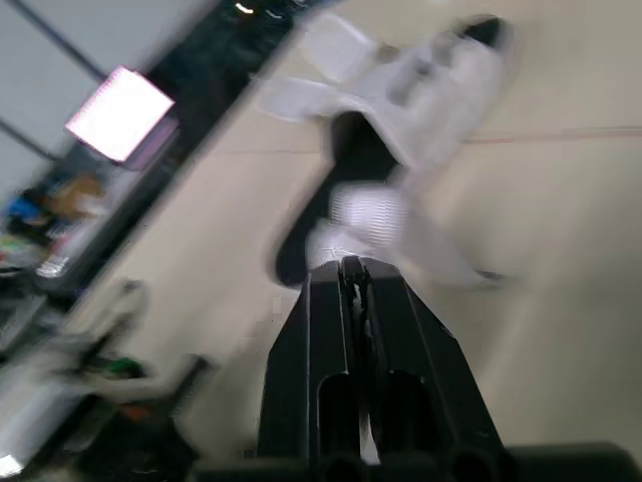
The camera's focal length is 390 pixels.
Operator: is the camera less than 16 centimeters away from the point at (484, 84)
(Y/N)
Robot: N
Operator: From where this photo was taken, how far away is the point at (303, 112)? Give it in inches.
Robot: The depth of the point at (303, 112) is 12.9 inches.
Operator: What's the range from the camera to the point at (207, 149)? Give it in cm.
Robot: Relative to the camera, the point at (207, 149) sits at a depth of 69.0 centimeters.
